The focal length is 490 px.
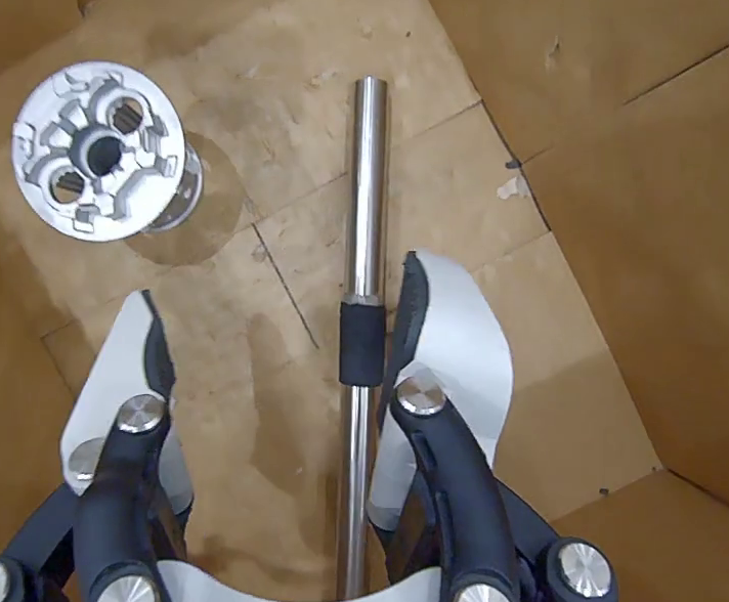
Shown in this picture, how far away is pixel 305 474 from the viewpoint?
0.712 feet

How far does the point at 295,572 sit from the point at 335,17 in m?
0.244

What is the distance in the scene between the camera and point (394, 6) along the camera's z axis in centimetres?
20.8

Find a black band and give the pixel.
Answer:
[358, 346]

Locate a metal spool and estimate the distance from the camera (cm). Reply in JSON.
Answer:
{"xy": [104, 157], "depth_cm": 15.4}

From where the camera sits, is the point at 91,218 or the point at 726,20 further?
the point at 91,218

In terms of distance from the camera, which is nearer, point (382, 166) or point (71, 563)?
point (71, 563)

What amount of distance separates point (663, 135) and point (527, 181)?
0.089 meters

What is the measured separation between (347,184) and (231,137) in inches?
2.11

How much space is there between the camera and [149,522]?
0.070m

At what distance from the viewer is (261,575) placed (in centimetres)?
21.8

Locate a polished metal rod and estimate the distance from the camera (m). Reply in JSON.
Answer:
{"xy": [370, 205], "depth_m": 0.197}

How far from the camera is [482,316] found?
0.102 m

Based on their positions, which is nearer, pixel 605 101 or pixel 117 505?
pixel 117 505

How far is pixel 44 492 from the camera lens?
0.173m

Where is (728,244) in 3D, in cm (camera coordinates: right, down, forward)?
(9.1, -1.4, 12.6)

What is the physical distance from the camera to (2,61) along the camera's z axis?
19.1 cm

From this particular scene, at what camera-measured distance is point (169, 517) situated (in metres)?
0.076

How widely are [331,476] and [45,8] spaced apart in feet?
0.737

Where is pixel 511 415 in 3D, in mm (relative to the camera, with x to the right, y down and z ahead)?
(61, 51, 221)
